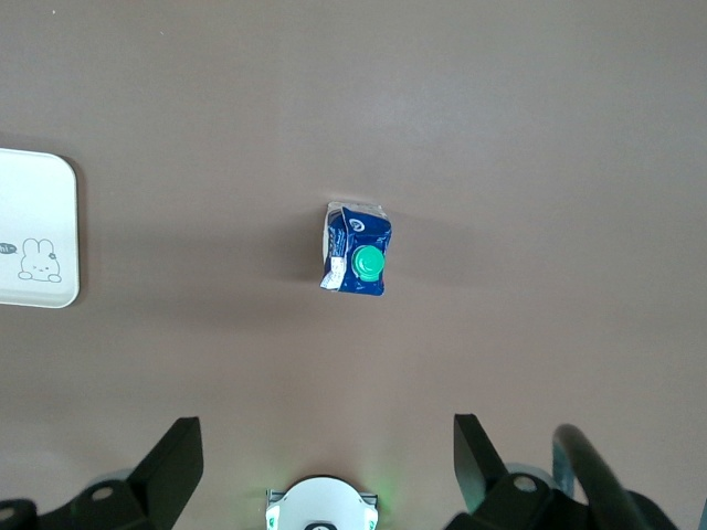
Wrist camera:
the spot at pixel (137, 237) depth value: 24.1 in.
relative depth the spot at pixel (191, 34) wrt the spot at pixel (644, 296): -4.2 in.
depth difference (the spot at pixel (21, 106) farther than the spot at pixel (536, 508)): 18.6 in.
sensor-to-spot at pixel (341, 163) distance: 23.6 in.
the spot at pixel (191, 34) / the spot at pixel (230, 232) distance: 10.4 in.
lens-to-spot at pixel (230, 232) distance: 24.2 in.
